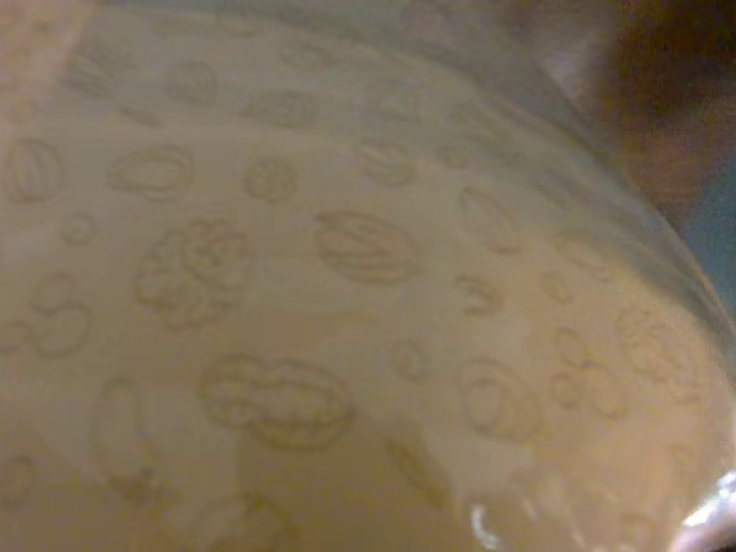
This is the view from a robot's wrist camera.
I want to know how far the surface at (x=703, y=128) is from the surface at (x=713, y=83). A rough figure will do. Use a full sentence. The vector from the surface at (x=703, y=128) to the surface at (x=713, y=83) has a length of 11 mm.
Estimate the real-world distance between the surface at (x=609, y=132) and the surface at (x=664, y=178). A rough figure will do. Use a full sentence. The real-world distance between the surface at (x=609, y=132) and the surface at (x=664, y=178) is approximately 25 mm.
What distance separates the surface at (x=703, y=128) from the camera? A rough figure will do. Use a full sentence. Looking through the camera, the surface at (x=703, y=128) is about 118 mm away.
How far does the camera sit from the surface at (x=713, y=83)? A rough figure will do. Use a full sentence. The image puts the surface at (x=713, y=83) at a depth of 110 mm.
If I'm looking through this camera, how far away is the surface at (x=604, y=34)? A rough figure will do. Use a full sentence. The distance between the camera and the surface at (x=604, y=34) comes out to 94 mm.
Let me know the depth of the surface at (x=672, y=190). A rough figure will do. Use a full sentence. The surface at (x=672, y=190) is at a depth of 125 mm.
